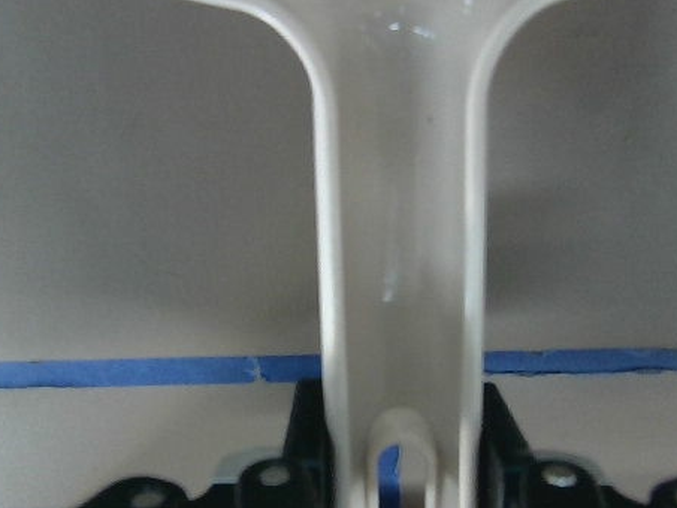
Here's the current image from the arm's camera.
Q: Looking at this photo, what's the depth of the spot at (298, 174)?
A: The depth is 18.7 centimetres.
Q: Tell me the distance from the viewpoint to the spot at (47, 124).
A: Roughly 18.3 centimetres.
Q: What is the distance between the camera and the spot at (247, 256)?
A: The spot at (247, 256) sits about 19.4 centimetres away.
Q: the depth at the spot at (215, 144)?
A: Somewhere near 18.5 centimetres.
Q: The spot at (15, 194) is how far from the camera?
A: Close to 18.9 centimetres.
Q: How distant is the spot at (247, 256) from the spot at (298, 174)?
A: Best guess: 2.7 centimetres.
